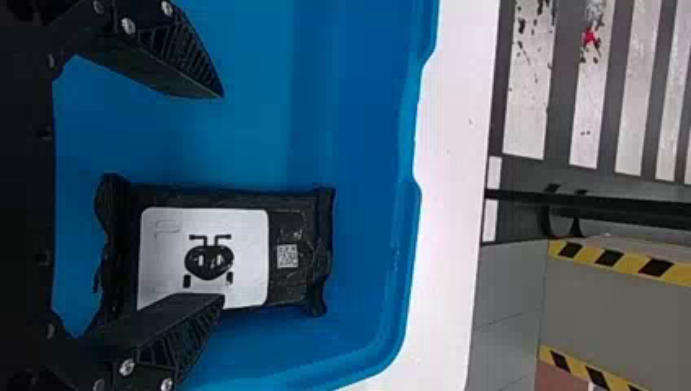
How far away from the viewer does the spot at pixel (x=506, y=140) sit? 171.4 cm
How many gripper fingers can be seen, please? Two gripper fingers.
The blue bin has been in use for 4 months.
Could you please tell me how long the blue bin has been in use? The blue bin has been in use for 4 months.
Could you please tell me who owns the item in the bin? Sorry, the photo can't tell me that.
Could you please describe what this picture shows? A gripper's black fingers reach into a blue bin holding a black package with a white label, with striped floor markings and yellow-and-black tape visible off to the side.
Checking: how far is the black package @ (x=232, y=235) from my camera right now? 19.7 cm
